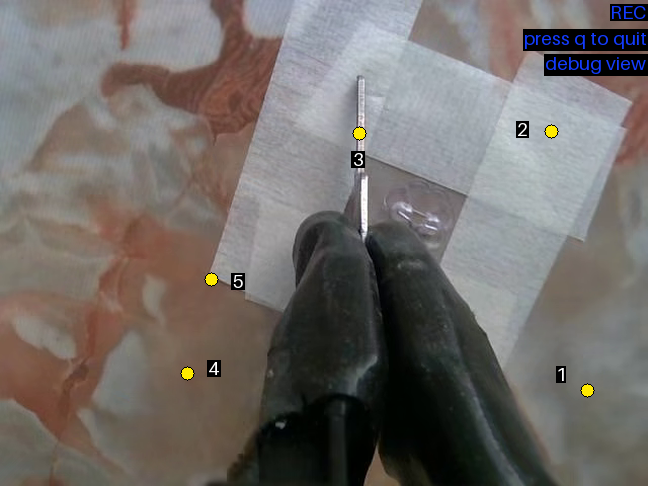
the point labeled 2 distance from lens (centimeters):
12.1
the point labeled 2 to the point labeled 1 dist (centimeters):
8.9
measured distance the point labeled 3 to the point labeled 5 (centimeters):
6.7
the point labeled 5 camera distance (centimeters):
13.4
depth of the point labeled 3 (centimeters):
12.1
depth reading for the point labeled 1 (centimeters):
13.7
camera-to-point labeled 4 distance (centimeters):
14.1
